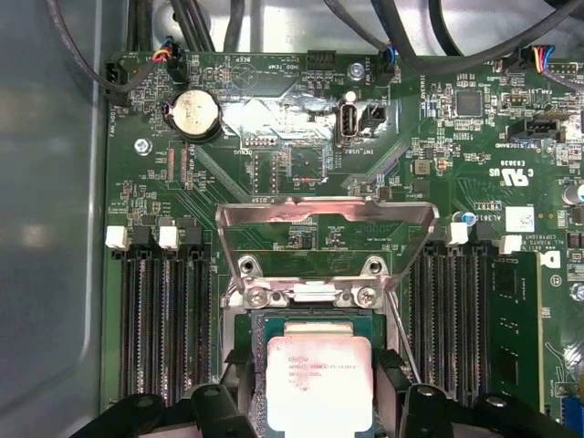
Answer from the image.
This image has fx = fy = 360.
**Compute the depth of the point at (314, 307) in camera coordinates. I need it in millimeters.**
It's 155 mm away.

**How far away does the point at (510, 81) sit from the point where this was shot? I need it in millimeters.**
That's 166 mm.

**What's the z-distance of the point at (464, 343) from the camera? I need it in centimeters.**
Around 15.6 cm.

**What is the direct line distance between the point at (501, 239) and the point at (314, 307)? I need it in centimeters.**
Just about 8.1 cm.

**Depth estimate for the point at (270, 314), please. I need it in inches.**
Estimated at 6.0 in.

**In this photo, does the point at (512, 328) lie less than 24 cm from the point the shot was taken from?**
yes

